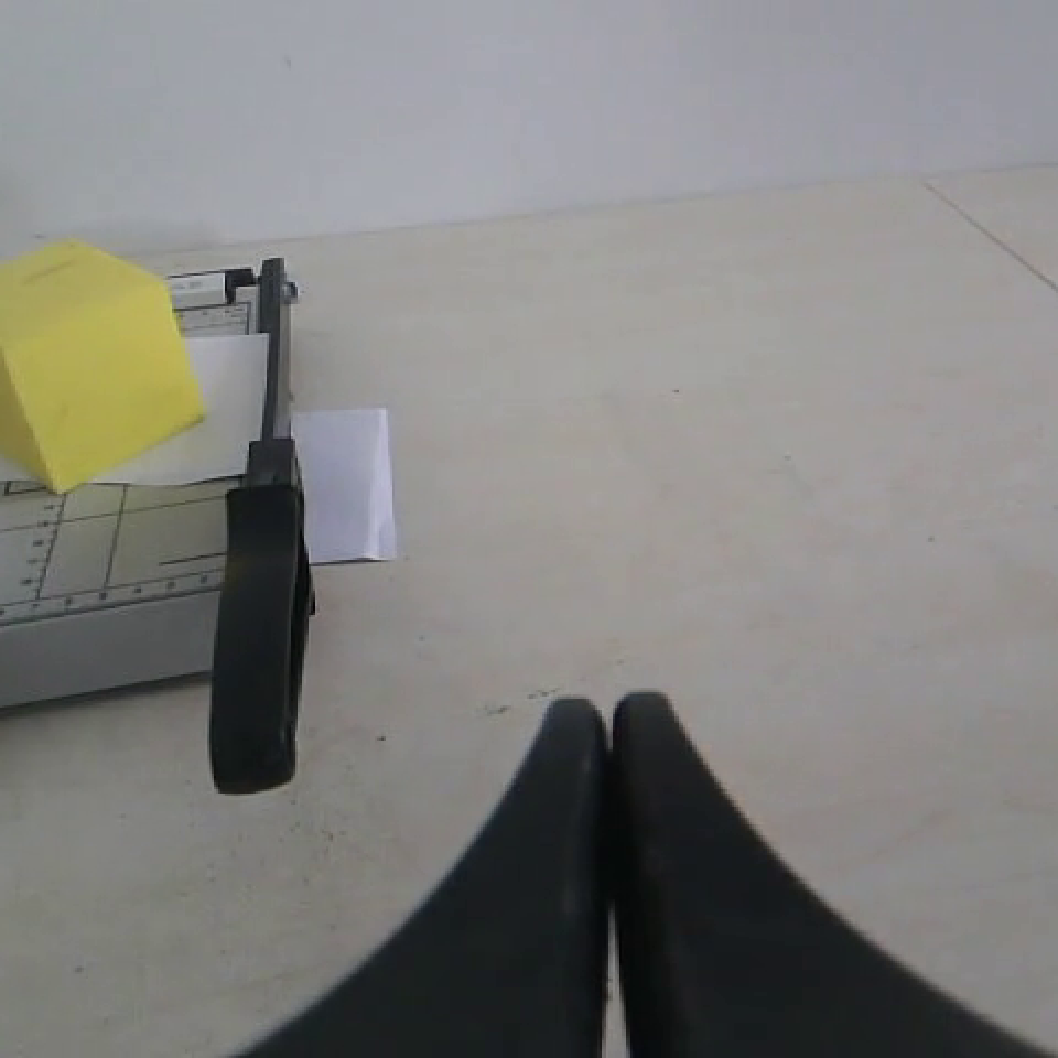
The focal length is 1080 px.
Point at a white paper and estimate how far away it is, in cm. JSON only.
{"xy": [347, 457], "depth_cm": 46.5}
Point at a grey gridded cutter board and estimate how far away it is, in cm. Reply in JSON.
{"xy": [42, 596], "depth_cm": 34.5}
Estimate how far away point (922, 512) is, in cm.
42.6
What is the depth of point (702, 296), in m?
0.583
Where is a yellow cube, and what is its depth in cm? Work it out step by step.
Position in the image: (62, 351)
Edge pixels: (24, 255), (113, 466)
Size in the image = √((113 − 24)² + (466 − 255)²) = 229 px
Actual size ≈ 8.5 cm
Distance = focal length × actual size / size in the image = 1080 × 8.5 / 229 = 40.1 cm
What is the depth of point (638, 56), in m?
0.633
